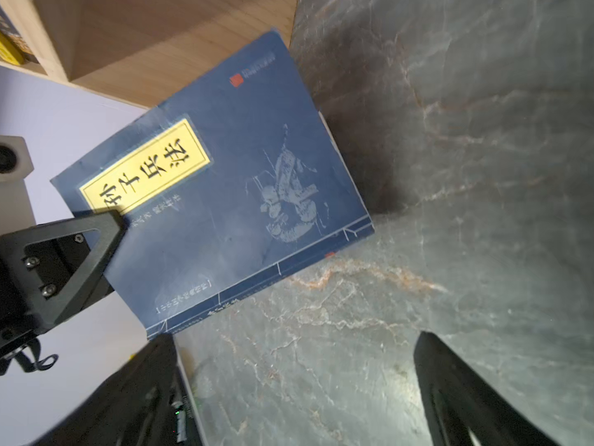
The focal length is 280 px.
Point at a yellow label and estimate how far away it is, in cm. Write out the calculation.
Location: (168, 158)
Edge pixels: (90, 207), (198, 139)
Size in pixels = √((198 - 90)² + (207 - 139)²) = 128 px
Actual size ≈ 8.9 cm
Depth = focal length × actual size / size in pixels = 280 × 8.9 / 128 = 19.5 cm
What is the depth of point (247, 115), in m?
0.174
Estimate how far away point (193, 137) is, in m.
0.178
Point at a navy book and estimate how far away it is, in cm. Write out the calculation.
Location: (225, 180)
Edge pixels: (122, 239), (327, 128)
Size in pixels = √((327 - 122)² + (239 - 128)²) = 233 px
Actual size ≈ 15.7 cm
Depth = focal length × actual size / size in pixels = 280 × 15.7 / 233 = 18.9 cm
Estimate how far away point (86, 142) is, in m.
0.569
